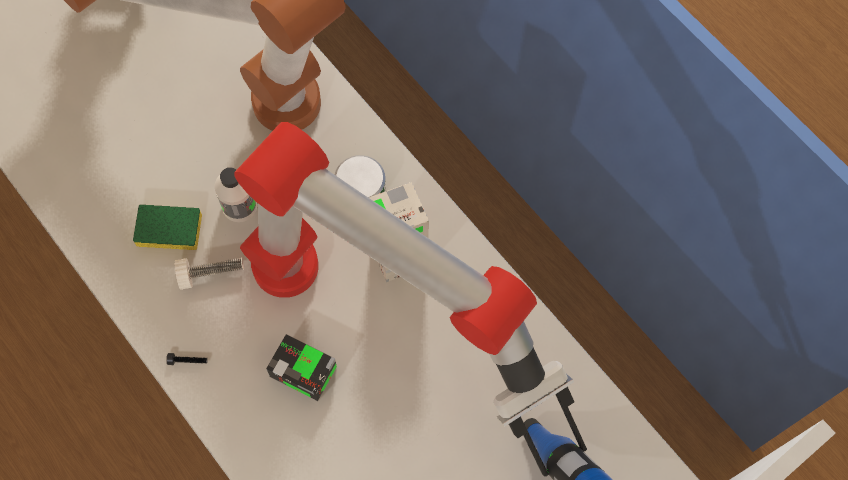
(1) The sponge near (167, 227) vs the surface at (5, 250): is the first one nearer the camera?
(1) Yes (2) No
Solution: (1) Yes
(2) Can you tell how far the bottle near (563, 455) is from the camera?
(1) 2.34 m (2) 1.12 m (3) 1.62 m
Solution: (3) 1.62 m
(3) Estimate how far the bolt near (202, 270) lies from the bottle near (563, 455) in the physical scene.
(1) 0.64 m (2) 1.61 m (3) 2.55 m (4) 1.02 m
Solution: (1) 0.64 m
(4) How far is the box near (301, 367) from where the picture was taken?
(1) 0.45 m (2) 3.43 m (3) 0.89 m (4) 1.75 m
Solution: (4) 1.75 m
(5) whether the surface at (66, 295) is farther from the viewer than the bolt near (202, 270)
(1) No (2) Yes
Solution: (2) Yes
(6) Quick one: depth of the surface at (486, 372)?
(1) 6.25 m (2) 0.96 m (3) 1.80 m (4) 3.35 m
Solution: (3) 1.80 m
(7) How far off is the surface at (253, 208) from whoever took this picture?
(1) 1.31 m (2) 3.83 m (3) 2.68 m (4) 1.87 m
Solution: (4) 1.87 m
(8) The surface at (286, 278) is how far from the camera?
(1) 1.81 m (2) 2.61 m
Solution: (1) 1.81 m
